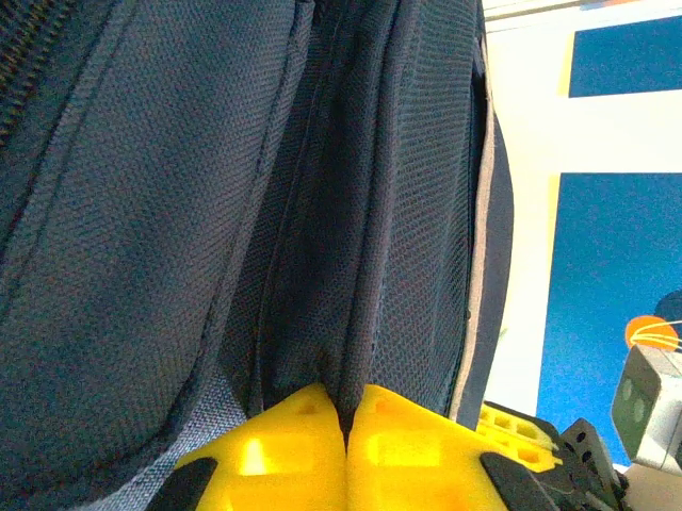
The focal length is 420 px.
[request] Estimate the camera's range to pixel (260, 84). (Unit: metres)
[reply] About 0.093 metres.
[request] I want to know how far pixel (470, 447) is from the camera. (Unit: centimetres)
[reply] It's 6.5 centimetres away.
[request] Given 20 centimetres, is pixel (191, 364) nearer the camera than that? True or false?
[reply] true
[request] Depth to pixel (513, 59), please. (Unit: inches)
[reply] Roughly 25.4 inches from the viewpoint.
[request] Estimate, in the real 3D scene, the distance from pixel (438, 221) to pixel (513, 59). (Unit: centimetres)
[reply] They're about 66.1 centimetres apart.
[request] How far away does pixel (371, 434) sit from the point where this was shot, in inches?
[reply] 2.7 inches from the camera.
